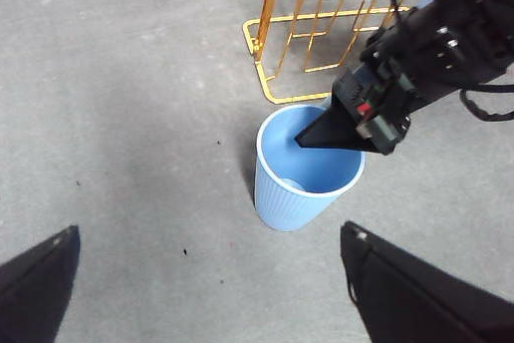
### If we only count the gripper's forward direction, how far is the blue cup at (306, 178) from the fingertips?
27.6 cm

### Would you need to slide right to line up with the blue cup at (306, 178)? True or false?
true

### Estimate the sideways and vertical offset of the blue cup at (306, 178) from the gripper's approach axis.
9.1 cm to the right, then 10.7 cm down

